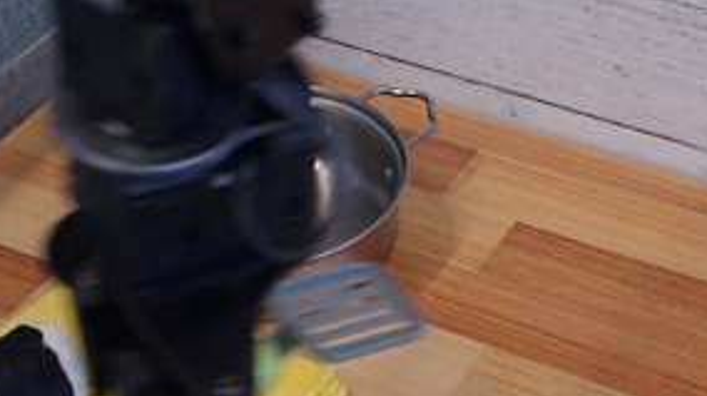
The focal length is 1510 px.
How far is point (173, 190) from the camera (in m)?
0.320
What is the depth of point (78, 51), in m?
0.298
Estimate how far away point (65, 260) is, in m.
0.371
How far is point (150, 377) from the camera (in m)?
0.346
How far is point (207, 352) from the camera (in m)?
0.335
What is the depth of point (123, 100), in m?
0.302
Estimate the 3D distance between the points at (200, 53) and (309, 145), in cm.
3.9
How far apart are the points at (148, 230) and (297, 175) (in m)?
0.035
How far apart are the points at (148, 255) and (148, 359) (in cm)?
2.9
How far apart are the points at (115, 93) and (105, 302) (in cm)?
9.1
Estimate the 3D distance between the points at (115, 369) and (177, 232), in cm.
8.5
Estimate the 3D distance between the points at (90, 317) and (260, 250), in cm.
6.0
